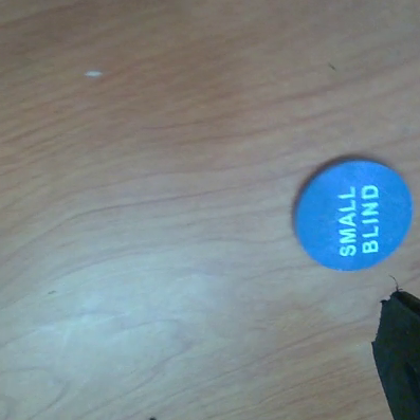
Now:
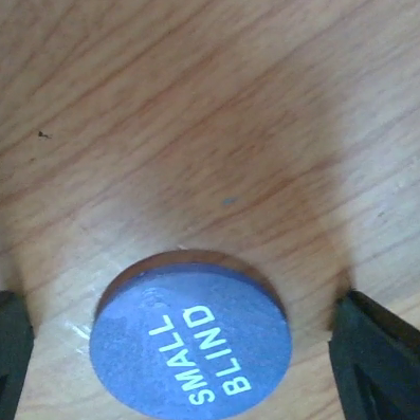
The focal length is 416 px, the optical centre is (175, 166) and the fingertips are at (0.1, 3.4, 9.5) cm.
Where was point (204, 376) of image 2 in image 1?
[356, 235]
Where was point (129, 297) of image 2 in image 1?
[336, 171]
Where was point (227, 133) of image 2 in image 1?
out of view
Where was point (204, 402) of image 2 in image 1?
[348, 255]
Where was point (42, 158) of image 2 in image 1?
[325, 79]
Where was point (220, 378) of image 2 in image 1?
[364, 238]
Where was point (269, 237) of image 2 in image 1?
[417, 158]
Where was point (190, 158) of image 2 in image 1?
[398, 101]
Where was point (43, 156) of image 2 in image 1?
[326, 78]
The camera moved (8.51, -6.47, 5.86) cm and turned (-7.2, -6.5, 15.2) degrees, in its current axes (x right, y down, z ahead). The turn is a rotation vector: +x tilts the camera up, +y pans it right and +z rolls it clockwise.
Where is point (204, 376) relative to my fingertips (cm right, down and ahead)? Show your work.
In image 1: (356, 235)
Lens distortion: small
With the camera's turn undone = (356, 235) rotated by (7.2, 6.5, -15.2) degrees = (419, 126)
Shift in y = 126 - 376 = -250 px
Pixels from centre = 126 - 166 = -40 px
Depth = (focal length · move down - pixels from centre · move ahead) / shift = (416 · (-6.47) - (-40) · 5.86) / (-250) = (-2691.52 - (-234.4)) / (-250) = -2457.12 / (-250) = 9.8 cm
Right of the camera = (x - centre x) · depth / focal length = (204 - 175) · 9.8 / 416 = 0.7 cm
Down from the camera = (y - centre y) · depth / focal length = (376 - 166) · 9.8 / 416 = 4.9 cm
From the fingertips = (right, down, depth) - fingertips = (0.7, 4.9, 9.8) - (0.1, 3.4, 9.5) = (0.6, 1.5, 0.3) cm
If I closed now, would that point be between the fingertips? maybe
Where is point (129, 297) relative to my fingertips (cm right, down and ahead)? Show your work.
In image 1: (336, 171)
Lens distortion: small
With the camera's turn undone = (336, 171) rotated by (7.2, 6.5, -15.2) degrees = (383, 66)
Shift in x = 383 - 129 = 254 px
Pixels from centre = 383 - 175 = 208 px
Depth = (focal length · move right - pixels from centre · move ahead) / shift = (416 · 8.51 - 208 · 5.86) / 254 = (3540.16 - 1218.88) / 254 = 2321.28 / 254 = 9.1 cm
Right of the camera = (x - centre x) · depth / focal length = (129 - 175) · 9.1 / 416 = -1.0 cm
Down from the camera = (y - centre y) · depth / focal length = (297 - 166) · 9.1 / 416 = 2.9 cm
From the fingertips = (right, down, depth) - fingertips = (-1.0, 2.9, 9.1) - (0.1, 3.4, 9.5) = (-1.1, -0.5, -0.4) cm
If I closed now, would that point be between the fingertips? yes
